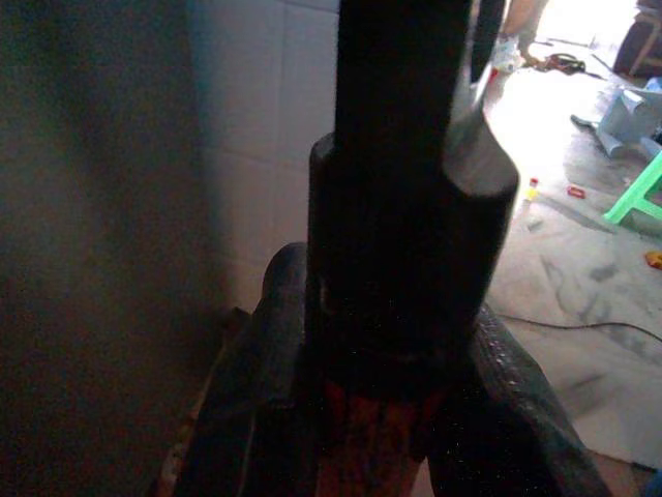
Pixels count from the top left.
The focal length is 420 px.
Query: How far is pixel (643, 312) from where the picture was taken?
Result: Roughly 1.276 metres
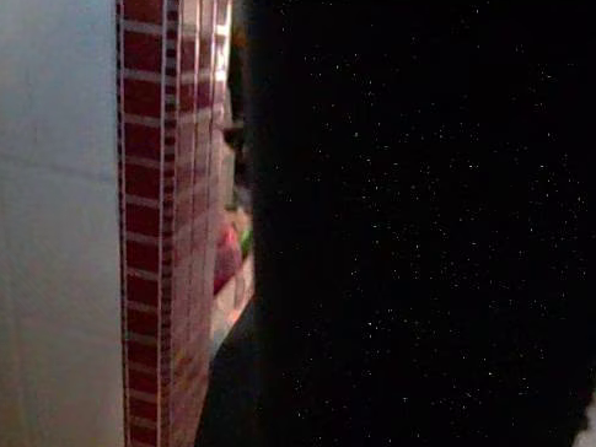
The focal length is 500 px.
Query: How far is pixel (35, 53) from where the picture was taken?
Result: Roughly 0.552 metres
